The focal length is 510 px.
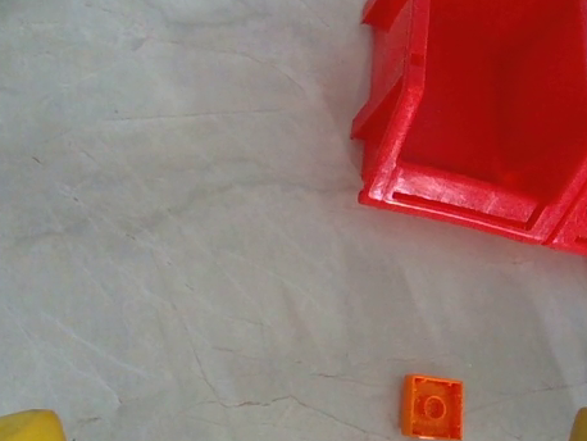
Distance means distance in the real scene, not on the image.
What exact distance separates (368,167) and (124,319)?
0.509 feet

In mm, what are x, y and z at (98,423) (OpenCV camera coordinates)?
(-88, 92, 225)

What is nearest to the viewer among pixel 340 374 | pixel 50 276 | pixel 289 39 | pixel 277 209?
pixel 50 276

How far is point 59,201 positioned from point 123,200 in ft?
0.10

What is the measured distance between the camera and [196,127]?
0.29 metres

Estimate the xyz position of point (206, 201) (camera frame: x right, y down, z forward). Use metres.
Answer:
(-0.046, -0.010, 0.274)

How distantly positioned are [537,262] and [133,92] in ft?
0.89

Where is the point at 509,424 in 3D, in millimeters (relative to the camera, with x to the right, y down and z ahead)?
(127, 120, 283)

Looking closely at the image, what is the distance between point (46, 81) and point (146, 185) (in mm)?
75

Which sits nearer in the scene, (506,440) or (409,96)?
(409,96)

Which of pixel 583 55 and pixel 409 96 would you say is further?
pixel 583 55

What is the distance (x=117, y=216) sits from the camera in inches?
10.16

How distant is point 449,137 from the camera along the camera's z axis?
0.34 meters

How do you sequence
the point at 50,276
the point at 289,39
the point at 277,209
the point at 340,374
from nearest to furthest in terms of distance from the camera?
the point at 50,276
the point at 340,374
the point at 277,209
the point at 289,39

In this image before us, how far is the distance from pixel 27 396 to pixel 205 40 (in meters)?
0.21

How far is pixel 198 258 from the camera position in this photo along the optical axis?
0.26 metres

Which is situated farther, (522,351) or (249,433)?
(522,351)

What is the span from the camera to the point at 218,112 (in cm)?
29.4

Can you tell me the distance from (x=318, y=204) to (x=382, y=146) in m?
0.06

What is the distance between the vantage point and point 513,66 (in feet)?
1.15

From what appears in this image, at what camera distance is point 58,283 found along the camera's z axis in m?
0.24

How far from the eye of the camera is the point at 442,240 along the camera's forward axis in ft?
1.02

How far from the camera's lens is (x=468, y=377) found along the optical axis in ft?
0.94
